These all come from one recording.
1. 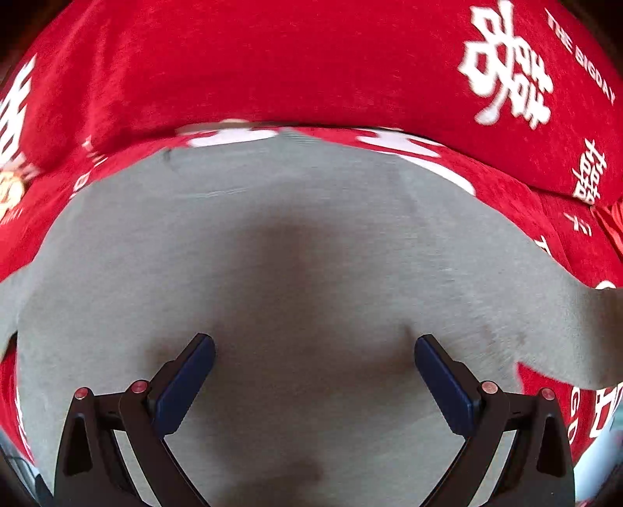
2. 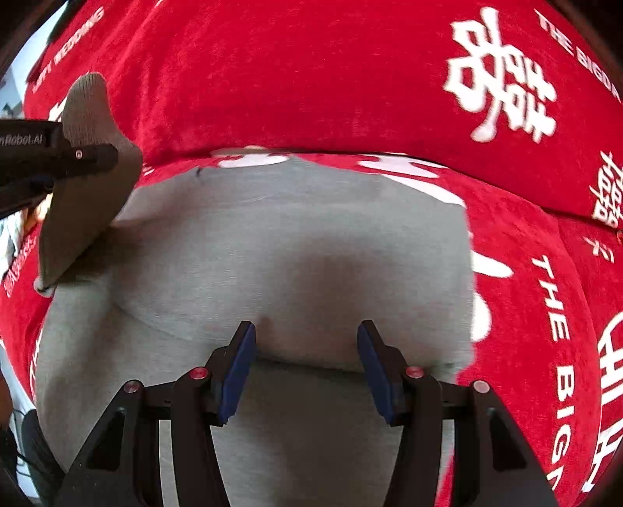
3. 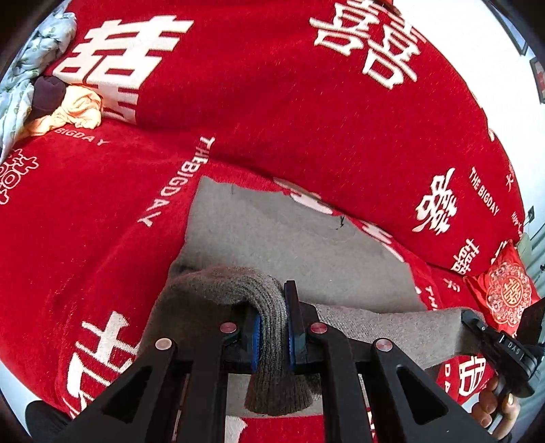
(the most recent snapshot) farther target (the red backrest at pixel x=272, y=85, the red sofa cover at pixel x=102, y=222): red backrest
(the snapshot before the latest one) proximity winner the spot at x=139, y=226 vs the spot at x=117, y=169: spot at x=117, y=169
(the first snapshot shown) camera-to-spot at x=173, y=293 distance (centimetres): 12.8
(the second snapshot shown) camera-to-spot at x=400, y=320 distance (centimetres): 13.6
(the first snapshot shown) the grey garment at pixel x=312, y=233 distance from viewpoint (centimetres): 15.5
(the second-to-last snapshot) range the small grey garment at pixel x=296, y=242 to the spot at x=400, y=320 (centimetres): 9.7
